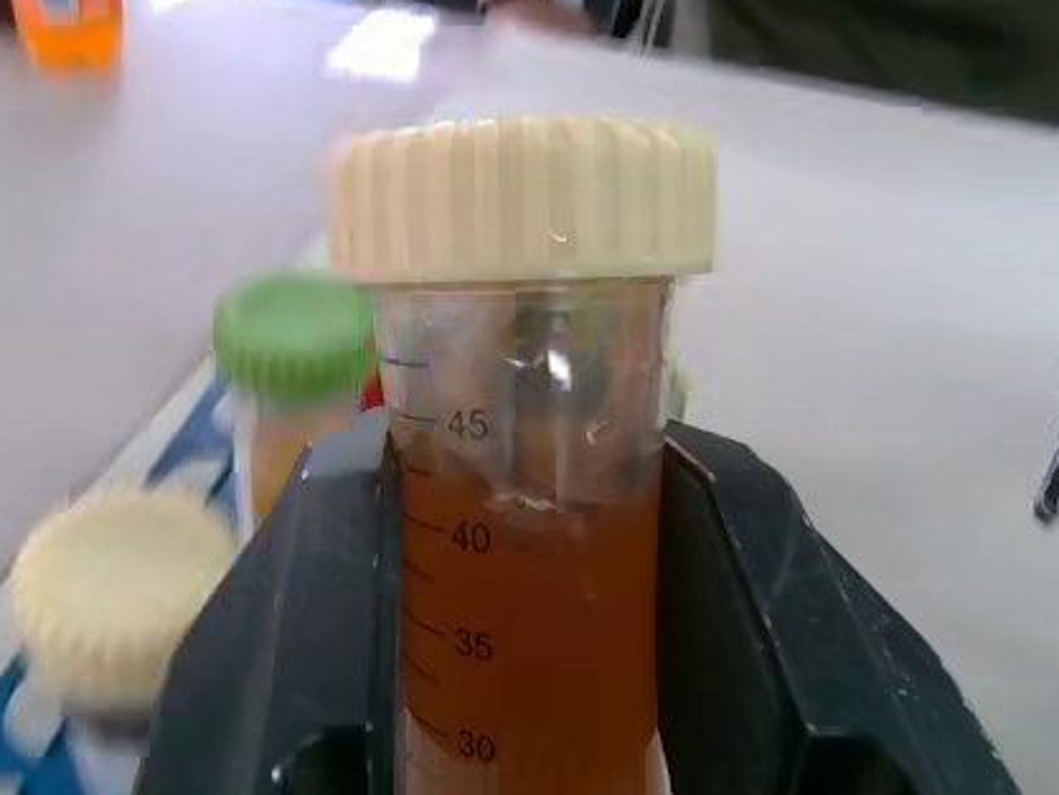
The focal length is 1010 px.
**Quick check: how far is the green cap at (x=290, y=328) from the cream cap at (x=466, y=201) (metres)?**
Straight line: 0.129 metres.

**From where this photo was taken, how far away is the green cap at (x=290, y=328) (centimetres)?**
Looks like 19.9 centimetres.

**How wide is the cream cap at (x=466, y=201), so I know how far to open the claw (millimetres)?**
I'd estimate 11 millimetres.

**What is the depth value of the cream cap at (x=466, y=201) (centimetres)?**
Approximately 7.3 centimetres.

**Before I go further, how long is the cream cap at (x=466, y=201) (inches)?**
1.2 inches or so.

